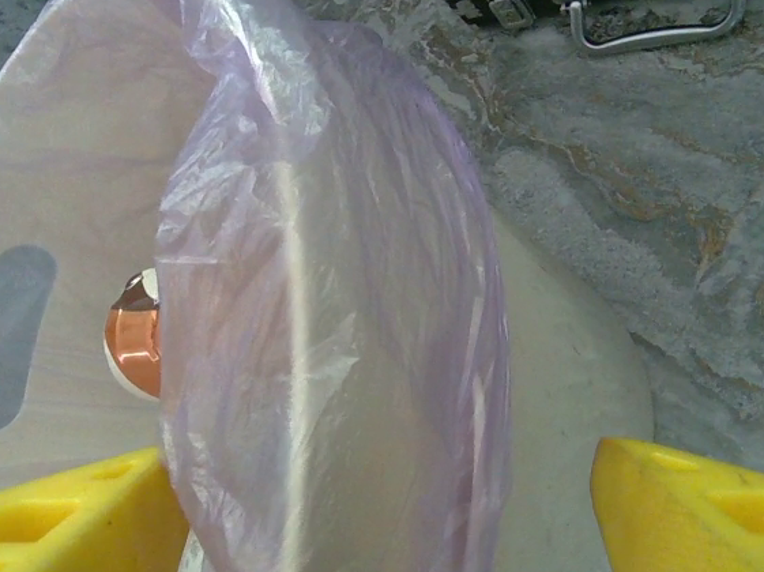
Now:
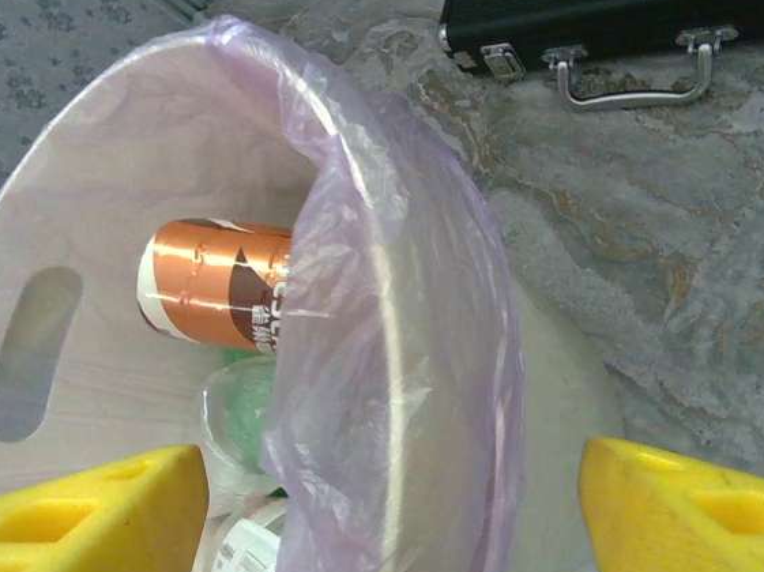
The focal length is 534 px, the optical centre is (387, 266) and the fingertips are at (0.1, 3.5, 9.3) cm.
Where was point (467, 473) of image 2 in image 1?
[425, 470]
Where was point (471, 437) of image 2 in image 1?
[431, 423]
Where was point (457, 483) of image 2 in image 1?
[406, 485]
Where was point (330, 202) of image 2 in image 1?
[221, 114]
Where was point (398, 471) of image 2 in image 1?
[307, 474]
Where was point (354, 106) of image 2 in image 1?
[272, 10]
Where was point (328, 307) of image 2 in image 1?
[217, 249]
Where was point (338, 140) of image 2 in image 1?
[238, 45]
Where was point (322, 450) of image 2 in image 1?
[218, 441]
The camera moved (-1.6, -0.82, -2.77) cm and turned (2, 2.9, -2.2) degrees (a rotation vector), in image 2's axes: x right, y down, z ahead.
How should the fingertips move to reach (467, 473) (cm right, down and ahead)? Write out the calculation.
In image 1: (425, 470)
Lens distortion: small
Corrected for the turn = (425, 470) rotated by (-2, -2.9, 2.2) degrees = (390, 492)
Parallax in x = 390 - 467 = -77 px
Pixels from centre = 390 - 387 = 3 px
Depth = (focal length * move right - pixels from centre * move ahead) / parallax = (534 * (-1.6) - 3 * (-2.77)) / (-77) = (-854.4 - (-8.31)) / (-77) = -846.09 / (-77) = 11.0 cm
Right of the camera = (x - centre x) * depth / focal length = (467 - 387) * 11.0 / 534 = 1.6 cm
Down from the camera = (y - centre y) * depth / focal length = (473 - 266) * 11.0 / 534 = 4.3 cm
From the fingertips = (right, down, depth) - fingertips = (1.6, 4.3, 11.0) - (0.1, 3.5, 9.3) = (1.5, 0.8, 1.7) cm
If I closed now, would that point be between the fingertips? maybe
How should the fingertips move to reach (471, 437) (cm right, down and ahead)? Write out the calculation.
In image 1: (431, 423)
Lens distortion: small
Corrected for the turn = (431, 423) rotated by (-2, -2.9, 2.2) degrees = (398, 444)
Parallax in x = 398 - 471 = -73 px
Pixels from centre = 398 - 387 = 11 px
Depth = (focal length * move right - pixels from centre * move ahead) / parallax = (534 * (-1.6) - 11 * (-2.77)) / (-73) = (-854.4 - (-30.47)) / (-73) = -823.93 / (-73) = 11.3 cm
Right of the camera = (x - centre x) * depth / focal length = (471 - 387) * 11.3 / 534 = 1.8 cm
Down from the camera = (y - centre y) * depth / focal length = (437 - 266) * 11.3 / 534 = 3.6 cm
From the fingertips = (right, down, depth) - fingertips = (1.8, 3.6, 11.3) - (0.1, 3.5, 9.3) = (1.7, 0.1, 2.0) cm
If I closed now, would that point be between the fingertips? no
